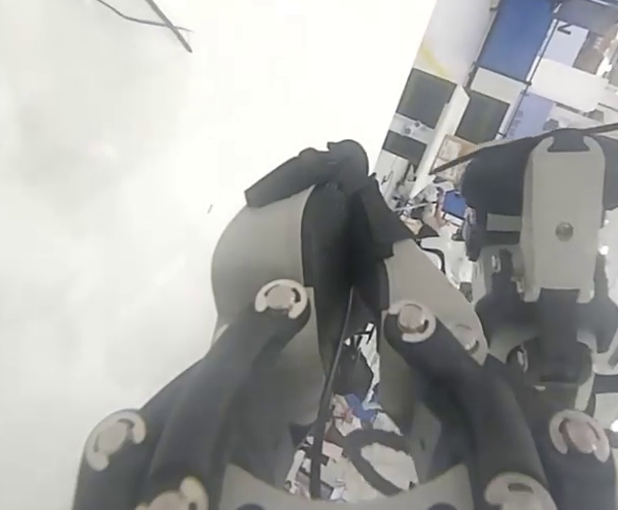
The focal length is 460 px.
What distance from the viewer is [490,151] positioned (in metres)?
0.152

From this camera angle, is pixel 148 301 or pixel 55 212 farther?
pixel 148 301

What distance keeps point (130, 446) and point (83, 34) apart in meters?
0.176

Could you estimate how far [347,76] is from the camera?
0.477m

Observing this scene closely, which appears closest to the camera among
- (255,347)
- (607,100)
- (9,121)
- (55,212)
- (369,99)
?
(255,347)

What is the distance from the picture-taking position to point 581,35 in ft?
16.134

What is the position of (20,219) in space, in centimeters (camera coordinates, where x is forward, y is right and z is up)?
(20.9, -12.0, 1.7)

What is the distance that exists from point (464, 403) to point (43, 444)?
301 mm

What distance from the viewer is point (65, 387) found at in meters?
0.295

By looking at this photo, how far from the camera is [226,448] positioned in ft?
0.245

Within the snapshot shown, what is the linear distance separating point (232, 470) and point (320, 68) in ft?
1.283

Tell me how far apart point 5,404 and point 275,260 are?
0.211 m

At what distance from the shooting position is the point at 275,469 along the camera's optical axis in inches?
3.66

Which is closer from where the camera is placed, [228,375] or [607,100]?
[228,375]

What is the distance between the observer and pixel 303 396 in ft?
0.323

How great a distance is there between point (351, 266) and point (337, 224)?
12 mm

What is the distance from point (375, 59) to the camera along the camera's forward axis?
0.531 metres

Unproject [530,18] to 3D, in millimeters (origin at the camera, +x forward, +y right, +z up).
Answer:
(4867, 2642, 2813)

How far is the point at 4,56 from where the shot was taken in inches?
6.66

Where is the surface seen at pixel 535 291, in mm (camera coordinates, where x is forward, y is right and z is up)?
(142, 73, -11)

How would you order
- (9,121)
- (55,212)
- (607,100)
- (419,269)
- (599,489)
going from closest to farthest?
(599,489) → (419,269) → (9,121) → (55,212) → (607,100)

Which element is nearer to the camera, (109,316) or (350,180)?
(350,180)

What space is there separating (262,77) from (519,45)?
19.611 feet
